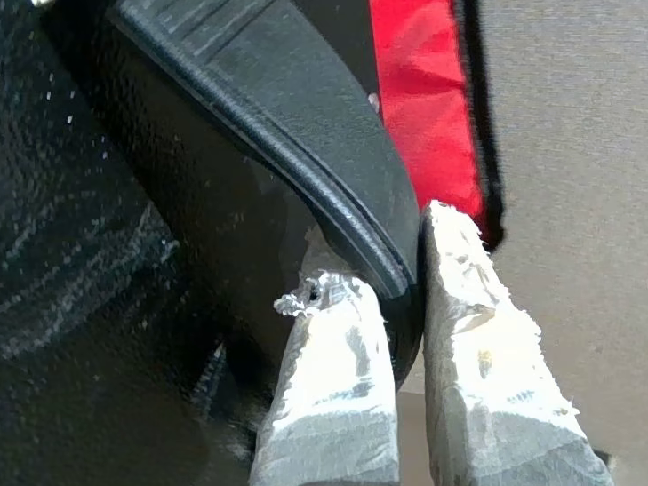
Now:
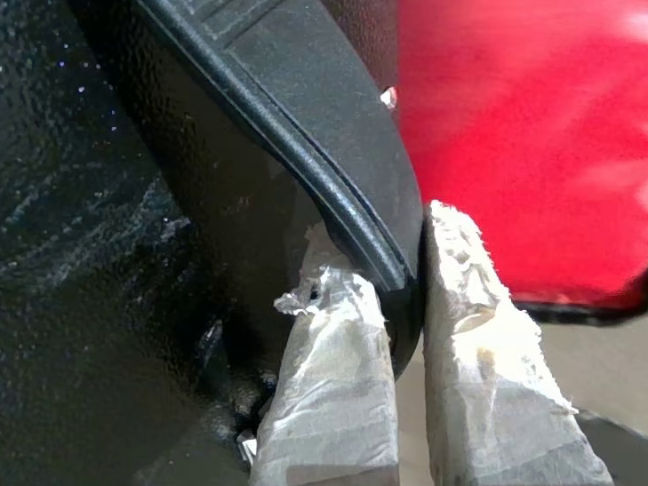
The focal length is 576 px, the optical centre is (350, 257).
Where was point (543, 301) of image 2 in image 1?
hidden
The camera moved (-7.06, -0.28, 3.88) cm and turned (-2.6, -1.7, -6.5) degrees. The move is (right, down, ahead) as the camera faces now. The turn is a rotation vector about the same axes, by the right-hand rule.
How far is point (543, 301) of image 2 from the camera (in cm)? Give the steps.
In image 1: hidden, so can't triangulate
Depth by eye: about 32.1 cm
